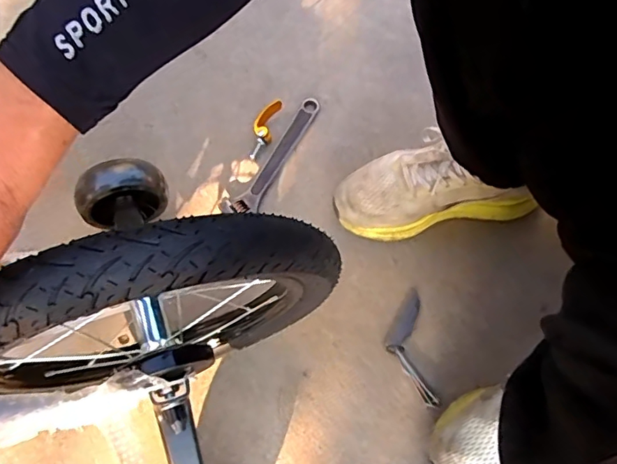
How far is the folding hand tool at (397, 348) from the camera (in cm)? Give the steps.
Opposite edges: (410, 287), (434, 407)
Actual size parallel to the image plane ≈ 14.4 cm
Size in the image = √((434 - 410)² + (407 - 287)²) = 122 px
Focal length ≈ 510 px
Distance = focal length × actual size / size in the image = 510 × 14.4 / 122 = 60.2 cm
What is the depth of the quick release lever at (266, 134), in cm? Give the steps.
Opposite edges: (274, 100), (255, 160)
Actual size parallel to the image plane ≈ 8.7 cm
Size in the image = √((274 - 255)² + (160 - 100)²) = 63 px
Distance = focal length × actual size / size in the image = 510 × 8.7 / 63 = 70.4 cm
